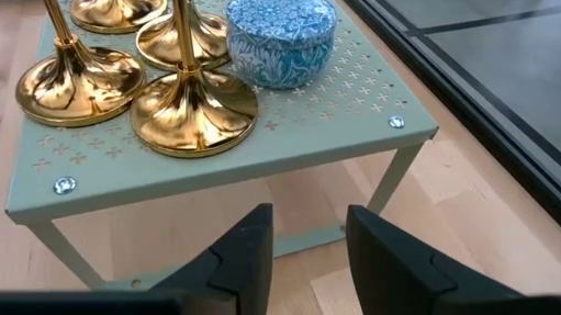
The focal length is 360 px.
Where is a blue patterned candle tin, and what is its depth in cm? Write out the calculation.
Location: (283, 35)
Edge pixels: (227, 37), (333, 37)
Apparent size = 333 - 227 = 106 px
Actual size ~ 5.9 cm
Depth = focal length * actual size / apparent size = 360 * 5.9 / 106 = 20.0 cm
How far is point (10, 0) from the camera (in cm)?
51.2
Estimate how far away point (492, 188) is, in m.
0.346
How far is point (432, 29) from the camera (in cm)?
224.0
